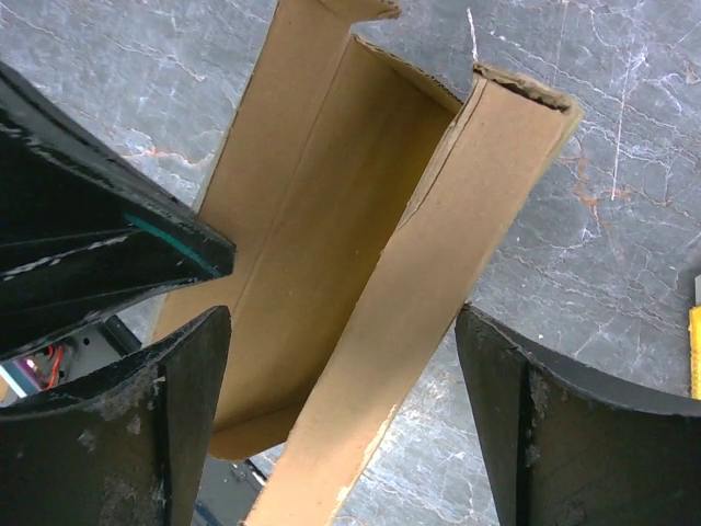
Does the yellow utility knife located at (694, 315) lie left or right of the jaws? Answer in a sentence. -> Relative to my fingers, the yellow utility knife located at (694, 315) is on my right.
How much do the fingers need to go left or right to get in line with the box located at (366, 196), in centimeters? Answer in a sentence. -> The lateral shift required before the jaws line up with the box located at (366, 196) is 1.1 cm to the right.
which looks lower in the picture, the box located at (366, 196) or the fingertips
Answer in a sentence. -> In the picture, the fingertips appear lower than the box located at (366, 196).
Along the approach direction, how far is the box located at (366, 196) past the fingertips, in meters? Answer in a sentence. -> Depth-wise, along the approach, the box located at (366, 196) lies in front of the fingers by 0.067 m.
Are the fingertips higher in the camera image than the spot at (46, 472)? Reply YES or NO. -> YES.
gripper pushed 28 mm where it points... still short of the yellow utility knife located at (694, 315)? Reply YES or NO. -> YES.
